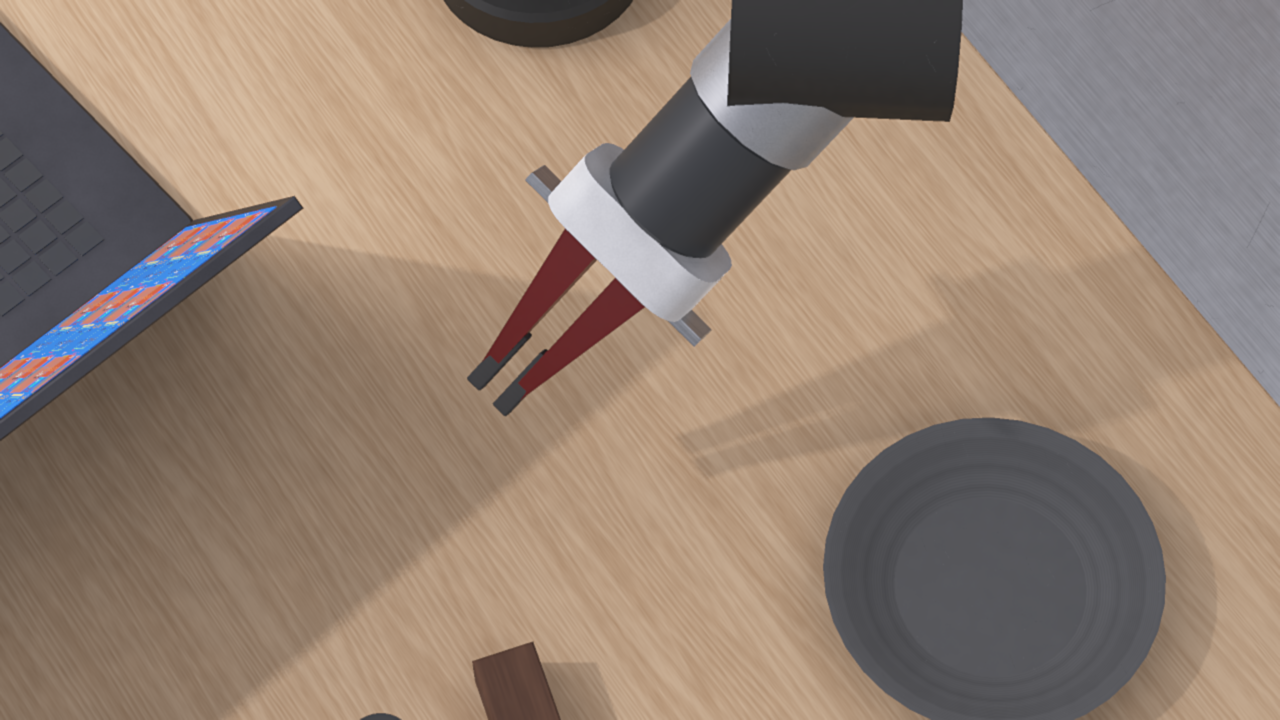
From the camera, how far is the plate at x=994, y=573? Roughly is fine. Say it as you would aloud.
One hundred sixty-three centimetres.
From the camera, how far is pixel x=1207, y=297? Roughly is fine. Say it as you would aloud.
Two hundred sixty-four centimetres.
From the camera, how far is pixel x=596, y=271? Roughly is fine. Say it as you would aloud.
One hundred seventy-two centimetres.
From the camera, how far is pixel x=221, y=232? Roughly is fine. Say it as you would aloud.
One hundred fifty-seven centimetres.
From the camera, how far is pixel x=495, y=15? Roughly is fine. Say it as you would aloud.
One hundred seventy-six centimetres.
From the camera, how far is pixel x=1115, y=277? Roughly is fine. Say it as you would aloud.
One hundred seventy-two centimetres.
